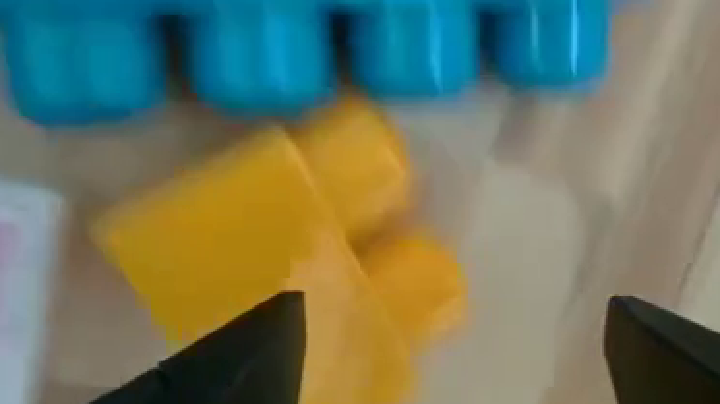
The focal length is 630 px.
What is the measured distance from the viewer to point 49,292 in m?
0.141

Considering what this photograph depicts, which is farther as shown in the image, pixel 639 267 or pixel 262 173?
pixel 639 267

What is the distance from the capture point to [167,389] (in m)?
0.070

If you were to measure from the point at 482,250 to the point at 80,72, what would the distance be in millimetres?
105

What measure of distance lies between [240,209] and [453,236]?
0.066m

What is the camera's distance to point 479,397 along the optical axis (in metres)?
0.176

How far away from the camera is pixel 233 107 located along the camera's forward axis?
0.124m

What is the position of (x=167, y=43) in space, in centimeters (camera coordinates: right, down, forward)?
(-4.0, -3.3, 13.5)

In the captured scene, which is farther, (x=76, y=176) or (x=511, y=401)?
(x=511, y=401)

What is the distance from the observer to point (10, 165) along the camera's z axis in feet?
0.441

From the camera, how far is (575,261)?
0.175m

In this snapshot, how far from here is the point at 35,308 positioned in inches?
4.90

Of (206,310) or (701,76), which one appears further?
(701,76)

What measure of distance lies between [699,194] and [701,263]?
0.074 ft

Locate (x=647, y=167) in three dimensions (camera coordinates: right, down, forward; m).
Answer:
(0.082, -0.010, 0.175)

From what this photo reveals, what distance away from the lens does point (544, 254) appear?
17.2cm
